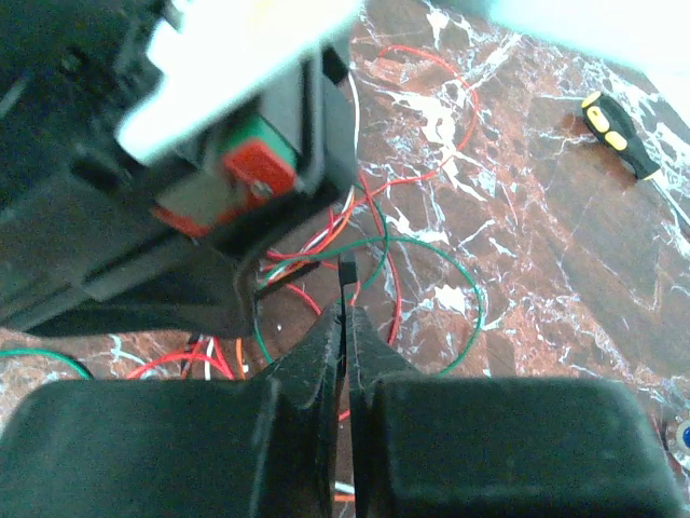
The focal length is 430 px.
What is the distance between the camera and pixel column 268, row 259 in inches?
Somewhere near 8.3 inches.
Roughly how much farther back than pixel column 335, row 100 is pixel column 347, row 282 in inches?
Roughly 2.0 inches.
If I'm looking through this camera, how far away is pixel column 613, row 171 in inches?
Maybe 13.7 inches.
Is pixel column 563, row 353 nearer the camera than pixel column 165, row 296, or is it the reverse?
It looks like pixel column 165, row 296 is nearer.
i need the depth for pixel column 630, row 180
Use inches.
13.8 inches or so.
Find the real distance, not the image one, between pixel column 613, row 171 and pixel column 335, row 100. Use inches.
They're about 14.1 inches apart.
